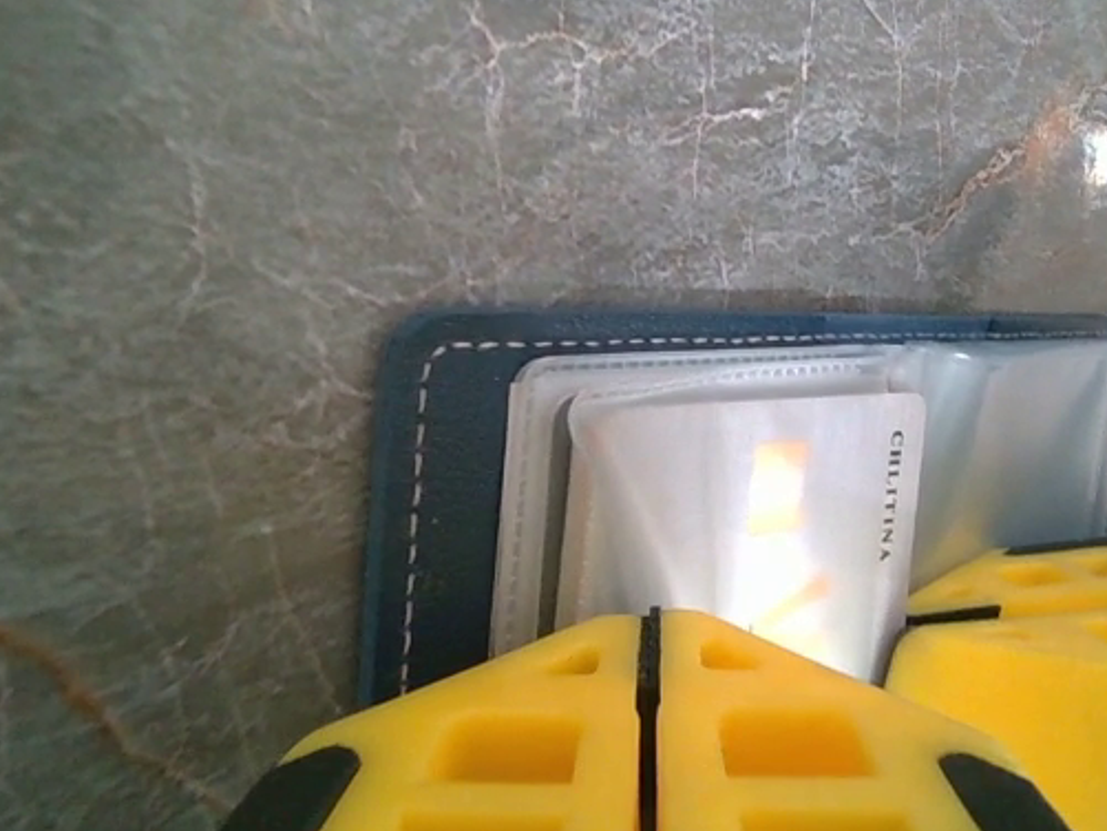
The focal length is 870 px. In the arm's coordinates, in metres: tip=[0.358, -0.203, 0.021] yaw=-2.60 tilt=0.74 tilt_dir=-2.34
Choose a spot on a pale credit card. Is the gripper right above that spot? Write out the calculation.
Pale credit card: at (756, 511)
Where the gripper would land: (588, 617)
Error right in the image ≈ 0.017 m
Error up in the image ≈ 0.011 m
Image right, in the arm's axes = (cos(yaw), sin(yaw)) = (cos(-2.60), sin(-2.60)) = (-0.857, -0.516)
Image up, in the arm's axes = (-sin(yaw), cos(yaw)) = (0.516, -0.857)
Move = error right × image right + error up × image up = 0.017 × (-0.857, -0.516) + 0.011 × (0.516, -0.857) = (-0.009, -0.018) m
Goal = tip + move = (0.358, -0.203) + (-0.009, -0.018) = (0.349, -0.221) m
Length of the move = √((-0.009)² + (-0.018)²) = 0.02012 m
Lined up (within 0.02 m)? 0.02012 ≥ 0.02, so no
